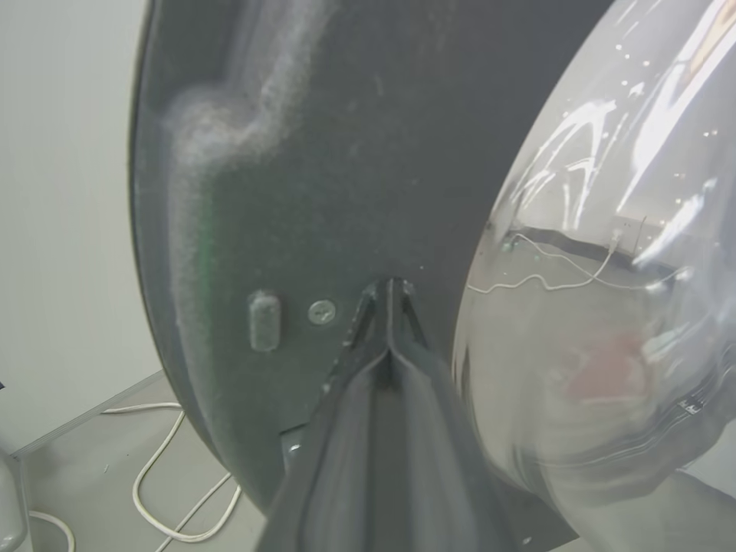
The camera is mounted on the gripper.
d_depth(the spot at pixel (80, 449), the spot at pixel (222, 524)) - 16cm
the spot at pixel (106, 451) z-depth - 74cm
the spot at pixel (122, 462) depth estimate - 72cm
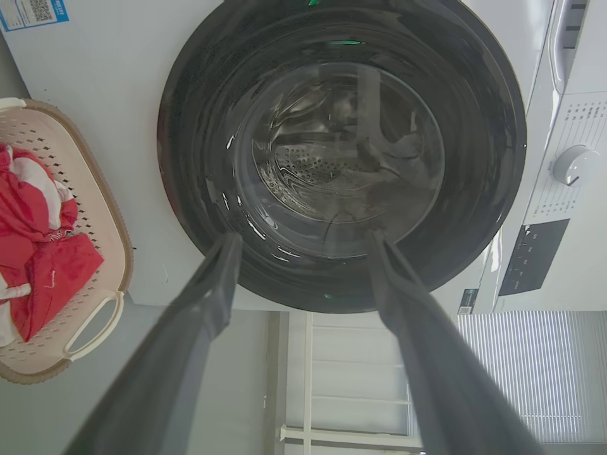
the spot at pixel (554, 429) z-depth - 159cm
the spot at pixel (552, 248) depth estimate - 49cm
